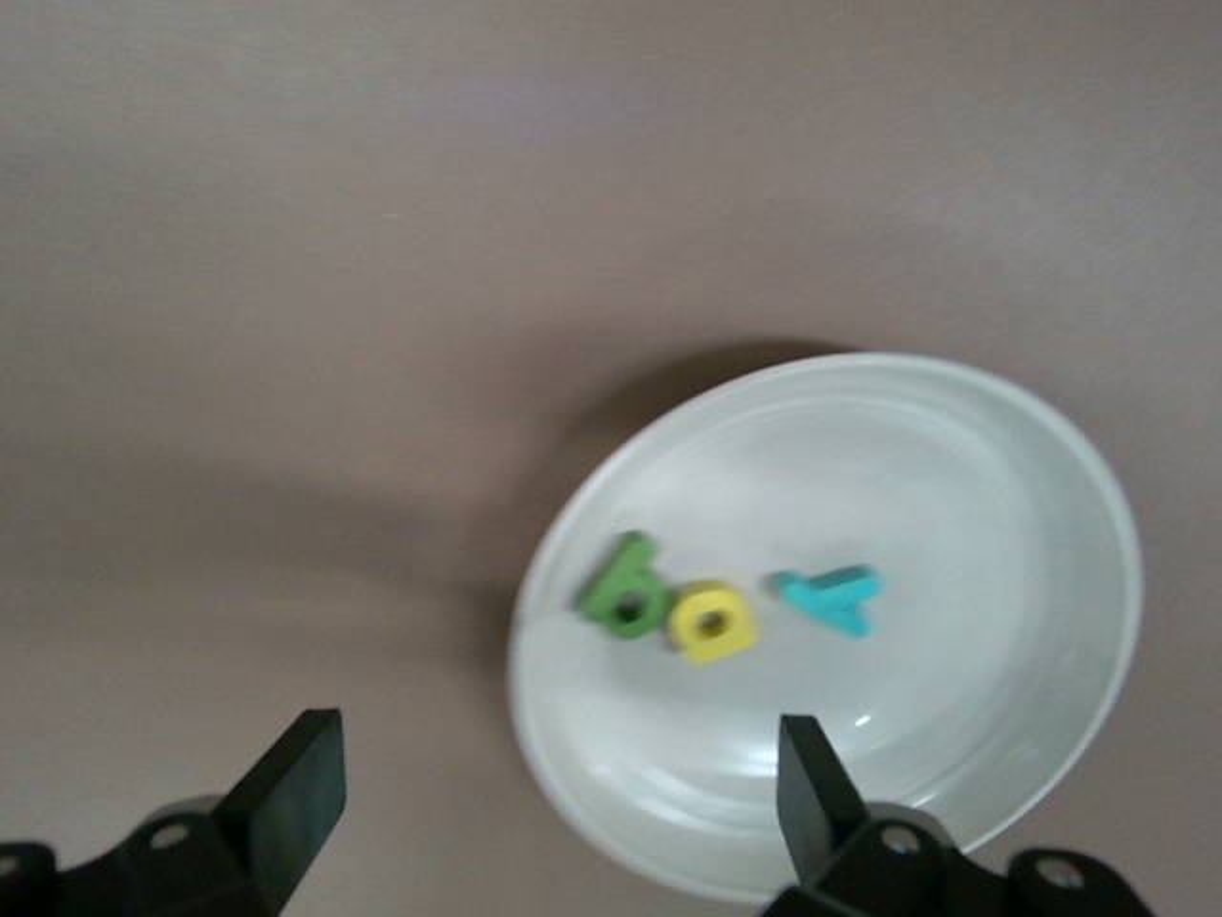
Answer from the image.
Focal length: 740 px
**Question:** Along the viewing direction, how far away is the plate?
**Answer:** It's 24.5cm away.

**Question:** Judging by the image, how wide do you think the plate is?
**Answer:** Approximately 19.7cm.

